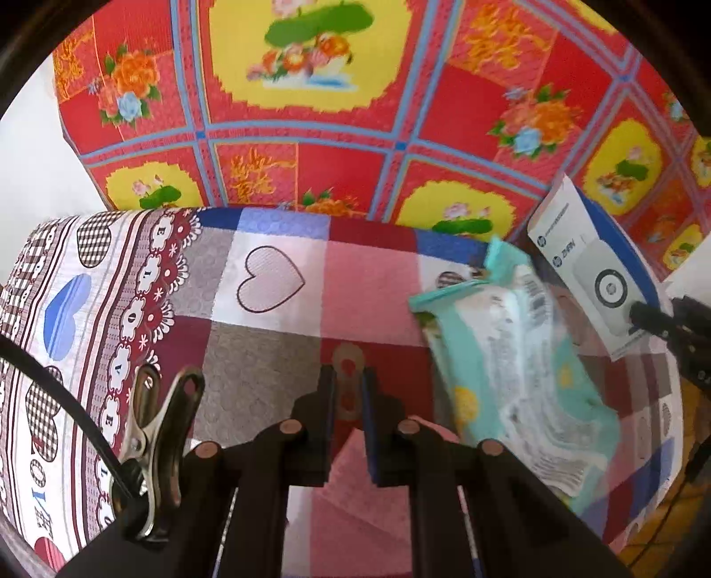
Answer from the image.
Where along the depth axis is the metal clip at <155, 427>, counting from the camera? I need it in mm. Leave out the unit.
62

Which is farther from the spot the photo was taken from, the pink scrap at <355, 503> or the checked cloth at <267, 338>?
checked cloth

From the camera's point of view, which is nearer: the wrapper at <520, 369> or the spot at <481, 451>?
spot at <481, 451>

Depth estimate for the spot at <397, 389>, please. I need it in mm. Leave out the unit.
165

